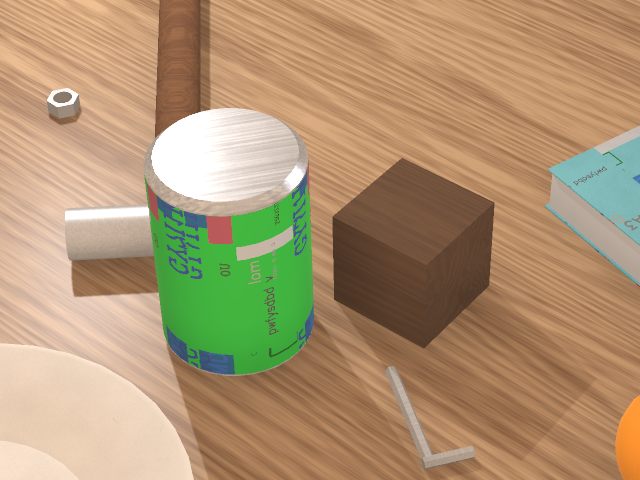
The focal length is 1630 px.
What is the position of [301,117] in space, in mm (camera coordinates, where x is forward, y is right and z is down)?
(925, -10, -69)

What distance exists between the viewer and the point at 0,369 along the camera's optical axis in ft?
2.498

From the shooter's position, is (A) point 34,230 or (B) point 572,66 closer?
(A) point 34,230

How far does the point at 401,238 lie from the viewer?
76.6 cm

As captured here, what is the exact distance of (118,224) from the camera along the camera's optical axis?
824 millimetres

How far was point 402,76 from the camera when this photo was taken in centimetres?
95.2

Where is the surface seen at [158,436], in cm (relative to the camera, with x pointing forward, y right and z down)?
(72.6, -7.2, 8.7)

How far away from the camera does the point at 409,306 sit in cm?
77.8

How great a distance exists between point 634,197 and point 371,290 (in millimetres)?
147

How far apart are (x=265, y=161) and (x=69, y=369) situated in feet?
0.447

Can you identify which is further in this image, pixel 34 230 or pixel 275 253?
pixel 34 230

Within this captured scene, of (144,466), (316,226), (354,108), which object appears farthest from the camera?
(354,108)

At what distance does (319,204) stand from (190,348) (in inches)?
5.36

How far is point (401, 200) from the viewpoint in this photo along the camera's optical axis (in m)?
0.786

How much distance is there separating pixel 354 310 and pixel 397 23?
0.816ft

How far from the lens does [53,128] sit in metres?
0.923

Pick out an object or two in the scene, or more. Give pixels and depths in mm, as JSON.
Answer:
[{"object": "nut", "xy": [63, 103], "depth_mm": 926}, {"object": "hex key", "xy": [418, 430], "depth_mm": 744}]

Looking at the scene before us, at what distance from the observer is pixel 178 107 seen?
0.893 meters
